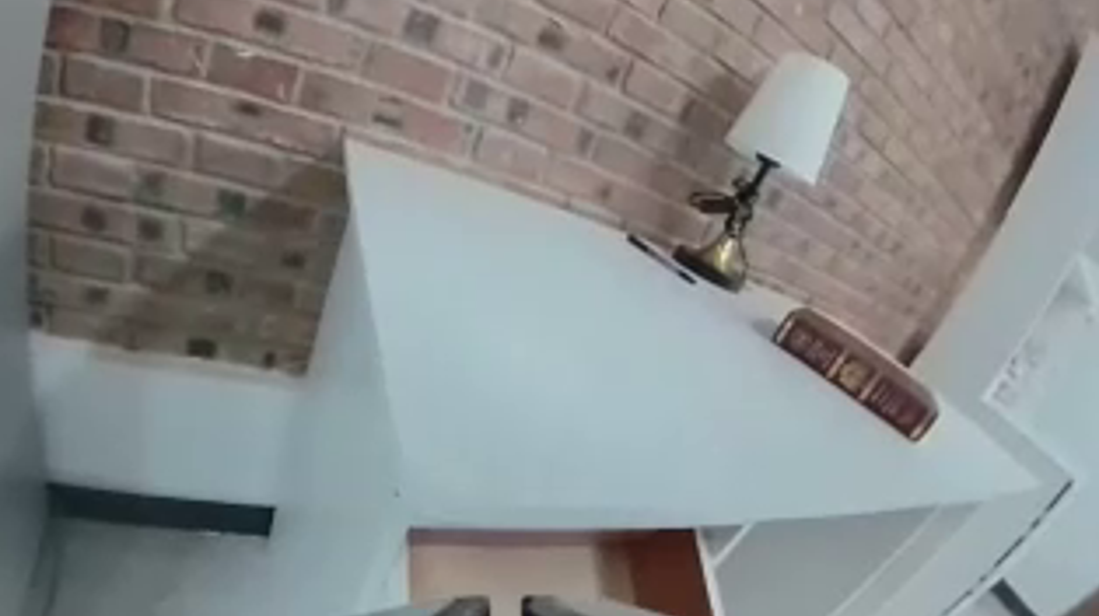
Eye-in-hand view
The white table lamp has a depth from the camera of 0.69 m.
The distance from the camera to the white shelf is 0.32 m.
